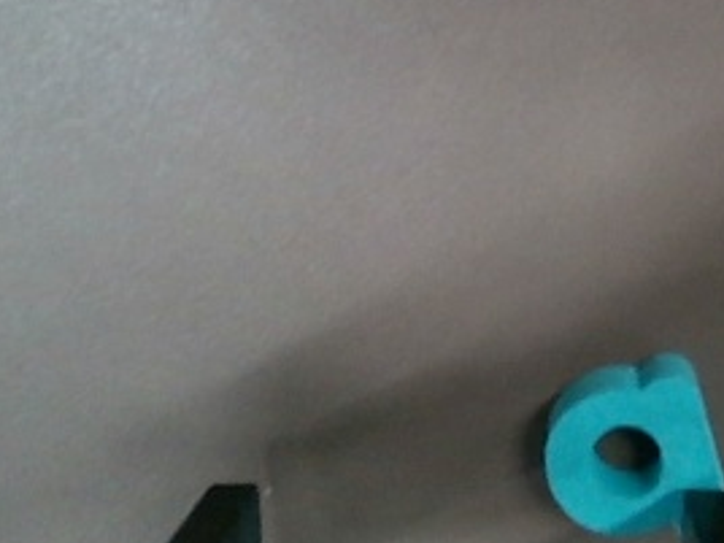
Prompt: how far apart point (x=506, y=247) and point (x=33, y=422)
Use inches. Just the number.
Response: 3

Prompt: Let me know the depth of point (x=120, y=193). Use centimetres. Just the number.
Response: 16

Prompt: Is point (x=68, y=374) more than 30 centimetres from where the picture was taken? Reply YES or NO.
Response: NO

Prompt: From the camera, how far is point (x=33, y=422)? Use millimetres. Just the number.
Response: 174

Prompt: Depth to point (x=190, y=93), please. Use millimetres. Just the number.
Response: 151

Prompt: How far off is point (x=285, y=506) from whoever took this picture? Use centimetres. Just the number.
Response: 17

